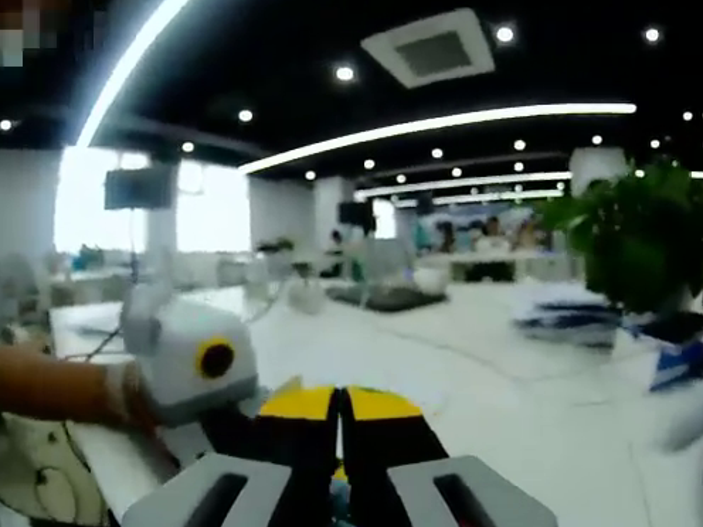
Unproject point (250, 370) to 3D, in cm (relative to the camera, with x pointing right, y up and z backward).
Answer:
(-6.3, -6.9, -17.6)

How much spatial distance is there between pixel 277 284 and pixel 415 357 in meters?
0.62

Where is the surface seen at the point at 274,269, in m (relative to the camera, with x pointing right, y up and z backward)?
(-0.244, -0.021, -0.935)

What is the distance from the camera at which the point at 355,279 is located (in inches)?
47.86

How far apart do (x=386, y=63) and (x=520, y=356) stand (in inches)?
113.58

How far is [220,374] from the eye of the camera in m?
0.16

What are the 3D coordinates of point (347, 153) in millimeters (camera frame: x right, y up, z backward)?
(-52, 2119, -5556)

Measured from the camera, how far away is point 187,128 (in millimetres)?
3694

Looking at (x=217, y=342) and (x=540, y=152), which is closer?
(x=217, y=342)

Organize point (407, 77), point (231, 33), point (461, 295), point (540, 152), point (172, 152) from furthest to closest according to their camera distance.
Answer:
point (540, 152), point (172, 152), point (407, 77), point (231, 33), point (461, 295)

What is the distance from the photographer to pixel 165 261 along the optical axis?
12.654 ft

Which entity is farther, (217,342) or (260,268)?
(260,268)

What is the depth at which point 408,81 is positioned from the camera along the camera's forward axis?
2715 millimetres

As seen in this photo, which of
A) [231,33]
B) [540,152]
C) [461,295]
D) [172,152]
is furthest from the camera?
[540,152]

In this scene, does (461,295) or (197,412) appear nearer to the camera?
(197,412)

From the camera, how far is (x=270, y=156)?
4.88 metres

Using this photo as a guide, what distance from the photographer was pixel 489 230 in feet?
14.30

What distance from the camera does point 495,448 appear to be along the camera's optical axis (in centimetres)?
19.2

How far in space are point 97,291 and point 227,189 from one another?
352.2 cm

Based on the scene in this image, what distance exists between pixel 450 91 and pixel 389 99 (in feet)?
2.70

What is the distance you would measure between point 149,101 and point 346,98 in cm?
261.6

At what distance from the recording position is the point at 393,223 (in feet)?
18.44

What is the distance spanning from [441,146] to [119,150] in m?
5.58
